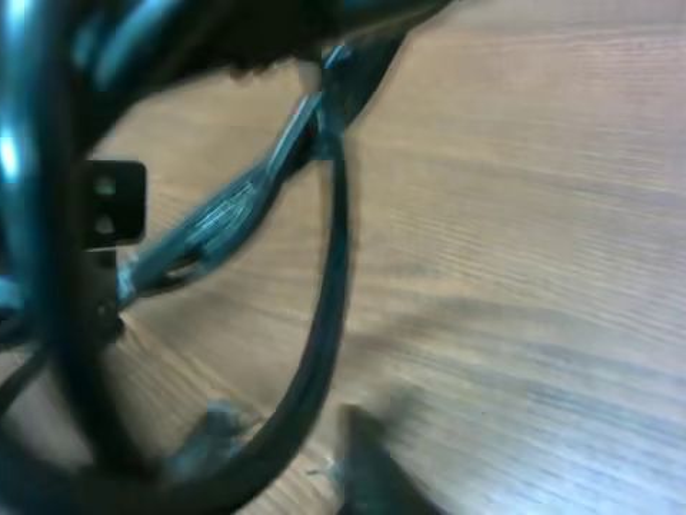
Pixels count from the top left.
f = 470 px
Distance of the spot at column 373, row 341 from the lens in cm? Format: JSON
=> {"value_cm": 26.2}
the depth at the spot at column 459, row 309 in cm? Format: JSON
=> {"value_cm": 25.9}
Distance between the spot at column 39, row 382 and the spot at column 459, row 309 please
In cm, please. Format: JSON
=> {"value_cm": 29.3}
